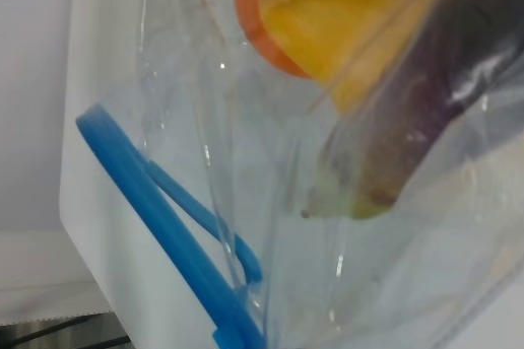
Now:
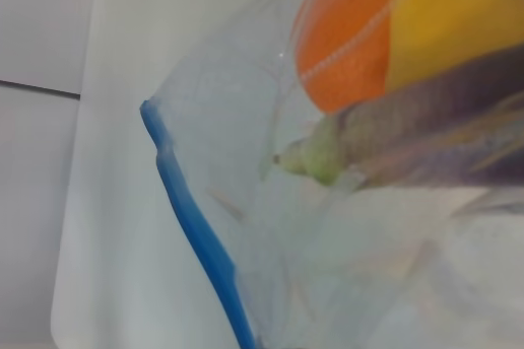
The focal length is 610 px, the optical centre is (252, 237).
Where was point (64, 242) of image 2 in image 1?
[68, 121]
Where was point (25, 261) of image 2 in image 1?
[29, 143]
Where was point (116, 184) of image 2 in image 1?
[117, 47]
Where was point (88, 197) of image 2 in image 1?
[89, 66]
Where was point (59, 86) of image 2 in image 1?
out of view
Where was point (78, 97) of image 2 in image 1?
out of view
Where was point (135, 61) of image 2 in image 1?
out of view
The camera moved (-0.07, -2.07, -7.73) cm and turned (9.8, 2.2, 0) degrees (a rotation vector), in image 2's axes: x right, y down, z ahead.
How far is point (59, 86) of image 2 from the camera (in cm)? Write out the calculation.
Match in image 1: out of view, so can't triangulate
Depth ≈ 82.9 cm
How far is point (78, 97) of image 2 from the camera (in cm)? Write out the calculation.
Match in image 1: out of view, so can't triangulate
Depth ≈ 84.6 cm
